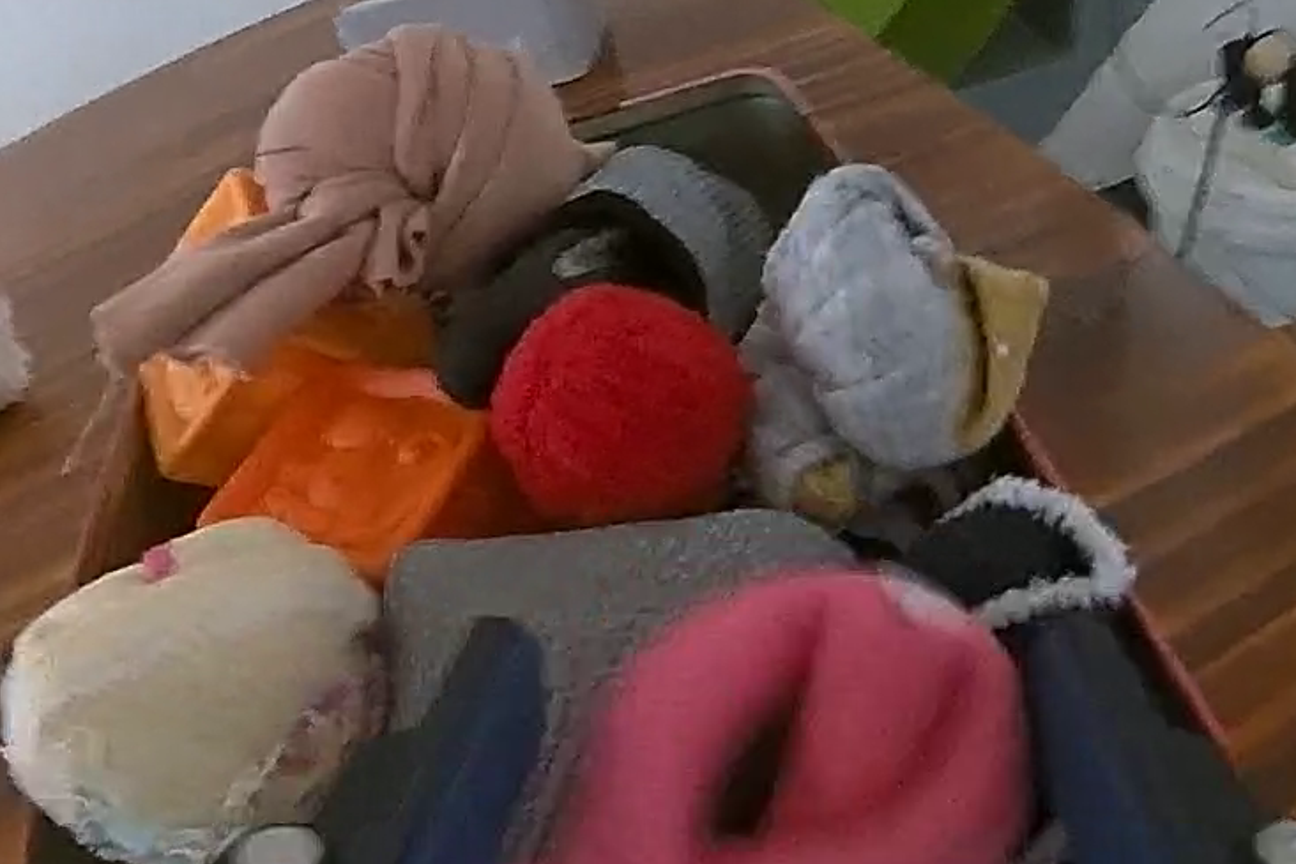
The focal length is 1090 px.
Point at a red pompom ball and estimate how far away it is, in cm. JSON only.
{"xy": [614, 403], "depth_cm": 16.3}
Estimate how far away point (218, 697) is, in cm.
12.8
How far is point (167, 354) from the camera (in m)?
0.186
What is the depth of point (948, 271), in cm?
16.3
